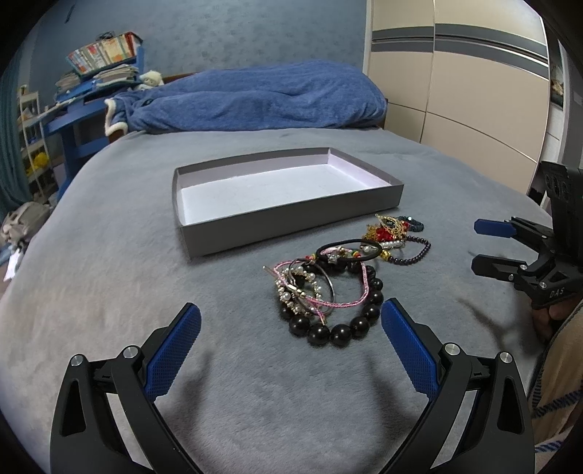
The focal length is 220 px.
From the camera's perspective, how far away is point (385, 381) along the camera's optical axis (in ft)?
0.368

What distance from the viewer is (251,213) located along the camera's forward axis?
0.195 metres

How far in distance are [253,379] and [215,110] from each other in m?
1.018

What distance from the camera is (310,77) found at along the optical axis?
94.8 cm

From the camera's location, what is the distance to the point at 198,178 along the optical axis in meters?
0.328

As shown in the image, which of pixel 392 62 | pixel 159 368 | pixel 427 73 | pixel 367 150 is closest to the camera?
pixel 159 368

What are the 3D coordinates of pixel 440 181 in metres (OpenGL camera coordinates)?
(0.365, 0.148, -0.450)

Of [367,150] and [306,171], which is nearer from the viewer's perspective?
[306,171]

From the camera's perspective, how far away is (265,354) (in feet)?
0.426

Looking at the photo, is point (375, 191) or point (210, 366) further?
point (375, 191)

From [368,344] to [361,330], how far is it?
12 millimetres

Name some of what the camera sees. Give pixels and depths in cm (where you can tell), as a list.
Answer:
- wardrobe (474,73)
- blue blanket (255,98): 85.6 cm
- shallow grey box (292,219): 22.1 cm
- black hair tie (348,250)
- black bead bracelet (339,328)

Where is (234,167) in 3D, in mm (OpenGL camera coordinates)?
(-94, 122, -348)

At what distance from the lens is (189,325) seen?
0.311 ft

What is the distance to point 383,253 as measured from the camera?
21.1 centimetres

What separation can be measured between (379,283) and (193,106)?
102.5 centimetres

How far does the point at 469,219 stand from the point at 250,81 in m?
1.142

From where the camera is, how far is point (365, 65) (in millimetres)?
1564
